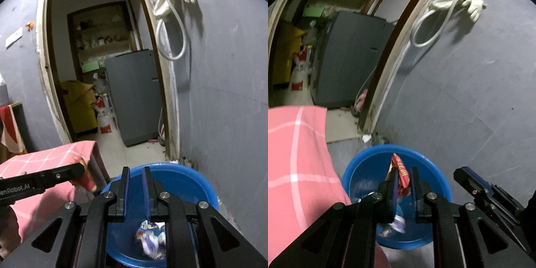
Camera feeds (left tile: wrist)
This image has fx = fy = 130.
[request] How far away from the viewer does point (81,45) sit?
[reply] It's about 145 centimeters away.
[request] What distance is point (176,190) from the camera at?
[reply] 33 centimeters.
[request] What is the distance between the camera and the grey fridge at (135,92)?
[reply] Looks like 103 centimeters.
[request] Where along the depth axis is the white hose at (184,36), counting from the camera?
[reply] Maybe 47 centimeters.
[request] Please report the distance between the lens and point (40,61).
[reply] It's 51 centimeters away.
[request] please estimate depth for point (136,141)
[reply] It's about 123 centimeters away.
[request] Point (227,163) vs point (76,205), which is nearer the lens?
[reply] I'd say point (76,205).
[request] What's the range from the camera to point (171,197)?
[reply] 7 centimeters, roughly.
